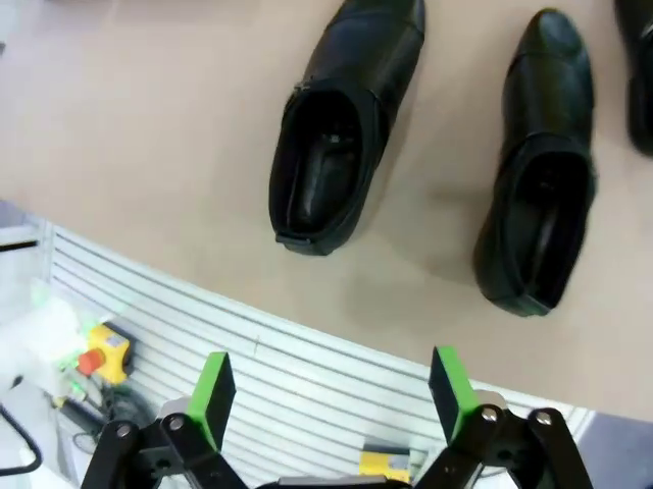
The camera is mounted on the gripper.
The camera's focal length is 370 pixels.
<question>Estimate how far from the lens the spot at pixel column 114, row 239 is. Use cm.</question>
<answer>About 39.1 cm.</answer>
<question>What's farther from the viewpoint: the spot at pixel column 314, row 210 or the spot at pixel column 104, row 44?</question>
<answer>The spot at pixel column 104, row 44.</answer>
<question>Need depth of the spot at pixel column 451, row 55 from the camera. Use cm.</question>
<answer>About 28.9 cm.</answer>
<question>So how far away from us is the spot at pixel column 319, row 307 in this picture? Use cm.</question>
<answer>About 34.7 cm.</answer>
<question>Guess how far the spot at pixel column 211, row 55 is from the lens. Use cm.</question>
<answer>About 33.5 cm.</answer>
